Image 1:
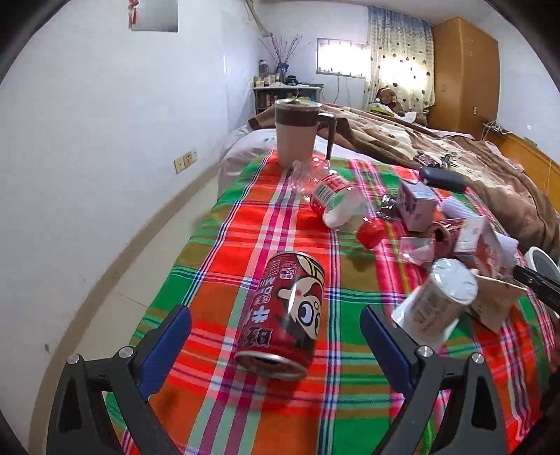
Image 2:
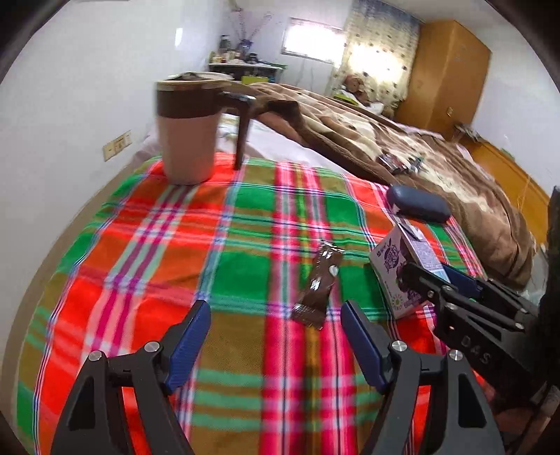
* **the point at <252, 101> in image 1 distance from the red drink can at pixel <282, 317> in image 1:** 250.9 cm
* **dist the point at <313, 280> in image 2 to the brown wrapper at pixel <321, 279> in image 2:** 0.6 cm
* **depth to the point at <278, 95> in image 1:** 205.2 cm
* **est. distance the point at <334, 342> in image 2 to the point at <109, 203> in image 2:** 27.8 cm
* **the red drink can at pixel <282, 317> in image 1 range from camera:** 12.5 cm
